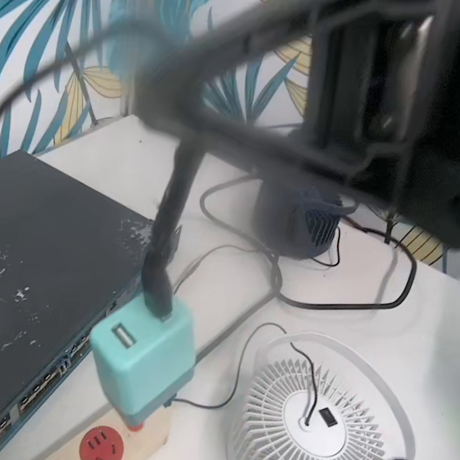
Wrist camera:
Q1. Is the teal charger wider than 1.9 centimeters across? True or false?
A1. true

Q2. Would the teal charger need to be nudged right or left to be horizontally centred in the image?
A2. right

